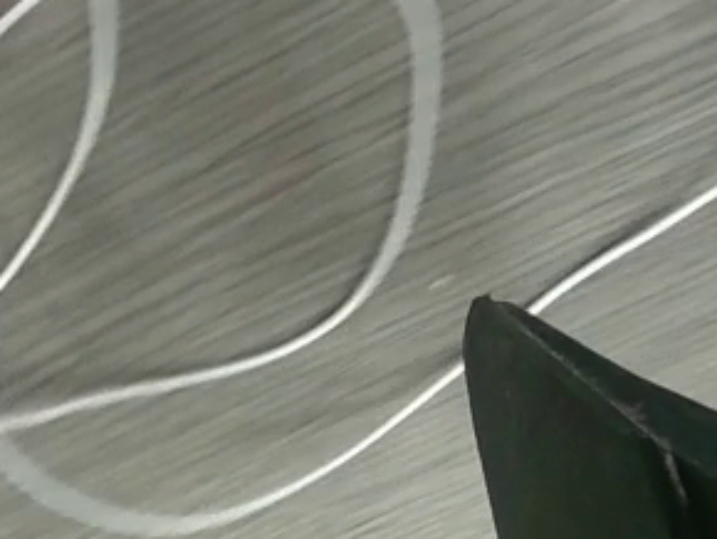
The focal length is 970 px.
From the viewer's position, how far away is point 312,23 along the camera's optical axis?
17.0 cm

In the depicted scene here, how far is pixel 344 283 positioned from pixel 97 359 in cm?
5.1

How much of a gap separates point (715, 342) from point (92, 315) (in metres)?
0.123

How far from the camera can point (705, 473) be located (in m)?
0.084

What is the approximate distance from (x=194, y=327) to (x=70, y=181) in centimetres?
3.7

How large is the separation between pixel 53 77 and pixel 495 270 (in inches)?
3.57

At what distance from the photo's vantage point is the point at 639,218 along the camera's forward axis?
0.191 metres

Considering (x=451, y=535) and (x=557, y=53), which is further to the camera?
(x=451, y=535)

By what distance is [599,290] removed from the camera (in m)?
0.195

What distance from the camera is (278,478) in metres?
0.203

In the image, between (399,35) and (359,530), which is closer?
(399,35)

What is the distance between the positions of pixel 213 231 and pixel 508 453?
76 millimetres

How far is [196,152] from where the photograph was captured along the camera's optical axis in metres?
0.176

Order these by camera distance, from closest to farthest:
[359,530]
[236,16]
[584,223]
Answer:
[236,16]
[584,223]
[359,530]

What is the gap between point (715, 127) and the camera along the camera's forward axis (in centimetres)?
18.6

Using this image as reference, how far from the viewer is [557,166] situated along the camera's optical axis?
0.185m

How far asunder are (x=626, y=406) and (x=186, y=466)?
119mm

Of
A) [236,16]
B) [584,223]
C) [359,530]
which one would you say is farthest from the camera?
[359,530]

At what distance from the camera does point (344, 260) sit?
18.7cm

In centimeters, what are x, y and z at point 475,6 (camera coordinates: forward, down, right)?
(17.2, -4.7, 2.0)

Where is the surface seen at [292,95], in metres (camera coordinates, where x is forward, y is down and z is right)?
(0.174, -0.032, -0.012)

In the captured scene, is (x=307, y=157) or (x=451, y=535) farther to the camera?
(x=451, y=535)

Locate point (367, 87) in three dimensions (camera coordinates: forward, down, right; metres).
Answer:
(0.175, -0.033, 0.001)
